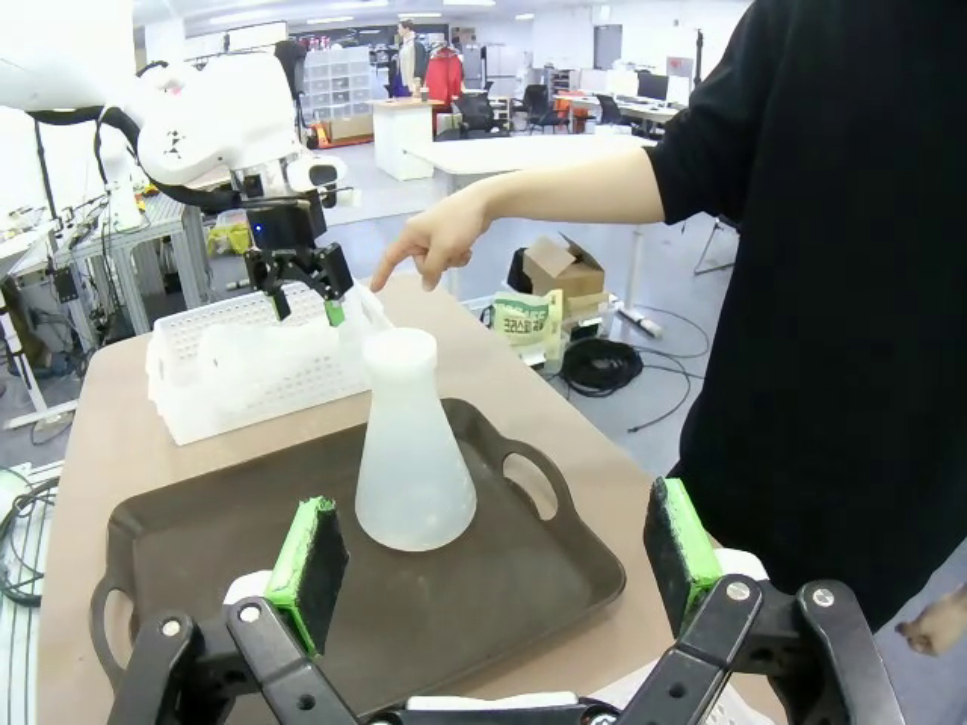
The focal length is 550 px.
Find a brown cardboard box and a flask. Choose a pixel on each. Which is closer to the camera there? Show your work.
Brown cardboard box: at (568, 271), depth ≈ 206.0 cm
Flask: at (414, 491), depth ≈ 39.9 cm
Comparison: 39.9 < 206.0
Answer: flask
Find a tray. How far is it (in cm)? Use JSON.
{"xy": [420, 620], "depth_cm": 37.4}
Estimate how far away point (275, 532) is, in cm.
44.2
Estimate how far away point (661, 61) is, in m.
5.064
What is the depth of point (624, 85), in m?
5.186
